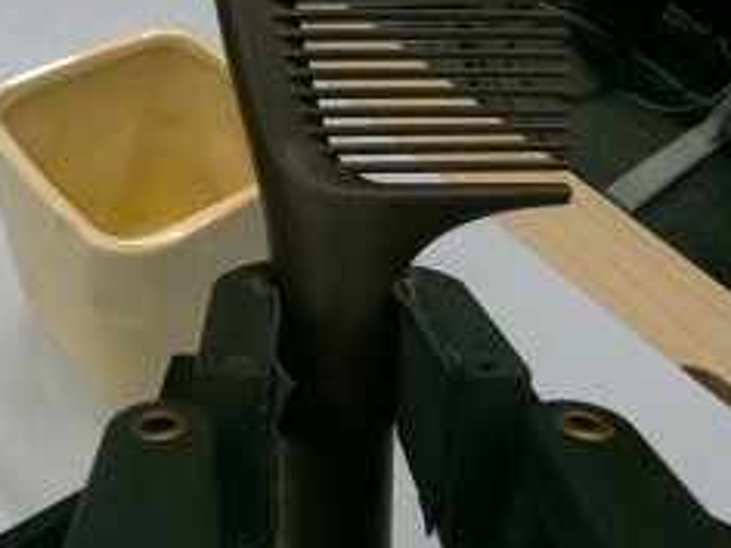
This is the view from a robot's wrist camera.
What depth would a depth sensor at the camera report for the spot at pixel [243, 478]? Roughly is fine.
Answer: 7 centimeters
For this image, determine the depth of the cup near [119, 190]. Roughly is fine.
Answer: 26 centimeters
From this vantage point, how far off is the comb near [398, 63]? Roughly is fine.
Answer: 8 centimeters
Depth estimate for the spot at pixel [274, 140], please. Roughly is fine.
Answer: 8 centimeters
Can you measure the cup near [119, 190] to the comb near [398, 63]? Roughly is fine.
Answer: 21 centimeters
